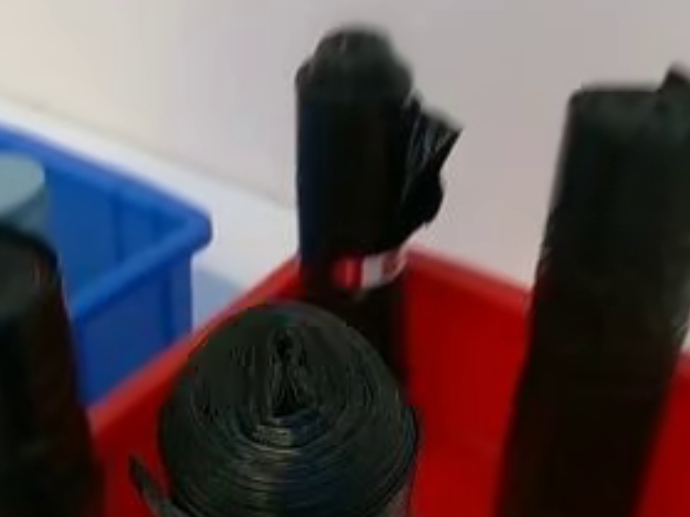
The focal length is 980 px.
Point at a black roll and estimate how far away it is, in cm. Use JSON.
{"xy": [649, 164], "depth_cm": 25.1}
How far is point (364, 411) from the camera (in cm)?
13.5
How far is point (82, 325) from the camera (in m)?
0.348
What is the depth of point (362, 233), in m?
0.317
